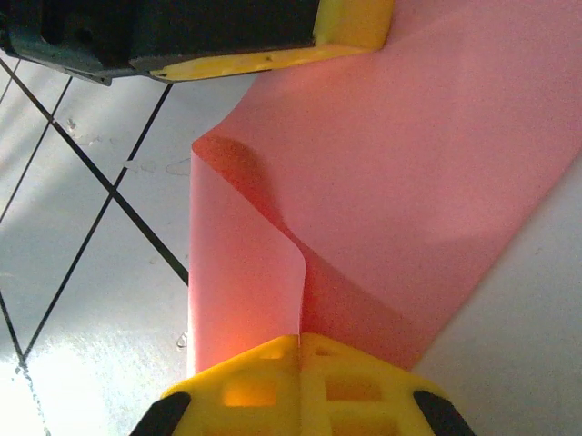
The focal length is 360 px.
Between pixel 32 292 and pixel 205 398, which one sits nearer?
pixel 205 398

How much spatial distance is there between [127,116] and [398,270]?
0.490 feet

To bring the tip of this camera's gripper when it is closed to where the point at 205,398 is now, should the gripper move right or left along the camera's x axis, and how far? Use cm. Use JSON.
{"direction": "left", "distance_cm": 1.7}

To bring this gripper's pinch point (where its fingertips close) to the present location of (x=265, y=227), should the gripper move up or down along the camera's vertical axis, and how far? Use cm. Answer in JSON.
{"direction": "up", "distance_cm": 3.3}

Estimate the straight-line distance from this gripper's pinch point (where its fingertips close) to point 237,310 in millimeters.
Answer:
26

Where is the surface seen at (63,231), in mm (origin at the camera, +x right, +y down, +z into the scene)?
(-118, 5, 185)

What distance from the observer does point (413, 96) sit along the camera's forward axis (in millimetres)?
96

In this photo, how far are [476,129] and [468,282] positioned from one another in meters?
0.04

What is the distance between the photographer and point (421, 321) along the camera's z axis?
0.08 metres

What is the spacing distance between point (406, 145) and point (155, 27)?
65 mm

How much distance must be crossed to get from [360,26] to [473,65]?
30 millimetres

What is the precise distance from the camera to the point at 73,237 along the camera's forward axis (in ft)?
0.58

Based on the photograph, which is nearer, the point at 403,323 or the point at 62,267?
the point at 403,323

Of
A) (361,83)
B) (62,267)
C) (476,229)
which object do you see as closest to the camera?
(476,229)

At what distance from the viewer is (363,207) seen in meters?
0.10

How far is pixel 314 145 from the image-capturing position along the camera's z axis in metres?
0.11

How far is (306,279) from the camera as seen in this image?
0.334 feet

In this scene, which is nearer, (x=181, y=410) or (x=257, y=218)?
(x=181, y=410)

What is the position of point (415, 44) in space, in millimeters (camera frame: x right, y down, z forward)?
(35, -49, 99)

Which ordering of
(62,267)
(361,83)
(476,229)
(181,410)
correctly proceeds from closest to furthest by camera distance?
1. (181,410)
2. (476,229)
3. (361,83)
4. (62,267)

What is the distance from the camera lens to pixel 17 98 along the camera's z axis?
0.858 feet

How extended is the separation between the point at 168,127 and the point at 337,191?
8.9cm

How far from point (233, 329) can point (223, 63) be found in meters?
0.07

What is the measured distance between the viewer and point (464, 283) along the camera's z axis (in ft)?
0.27

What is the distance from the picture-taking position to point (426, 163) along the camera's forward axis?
0.298 feet

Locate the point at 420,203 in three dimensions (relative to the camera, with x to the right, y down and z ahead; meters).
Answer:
(0.032, -0.005, 0.090)

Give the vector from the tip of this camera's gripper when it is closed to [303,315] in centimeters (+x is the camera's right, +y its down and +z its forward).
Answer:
(0.1, -0.8, 0.7)
